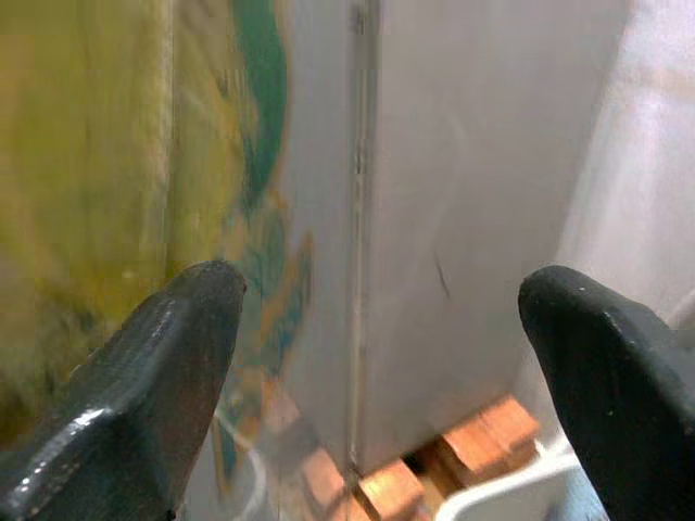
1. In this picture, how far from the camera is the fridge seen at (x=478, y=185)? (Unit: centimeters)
53.5 centimeters
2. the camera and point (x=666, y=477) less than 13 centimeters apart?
yes
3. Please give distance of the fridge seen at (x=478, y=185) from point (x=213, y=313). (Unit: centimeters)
49.8 centimeters
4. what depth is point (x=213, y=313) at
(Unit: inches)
3.3 inches
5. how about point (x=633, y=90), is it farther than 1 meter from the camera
no
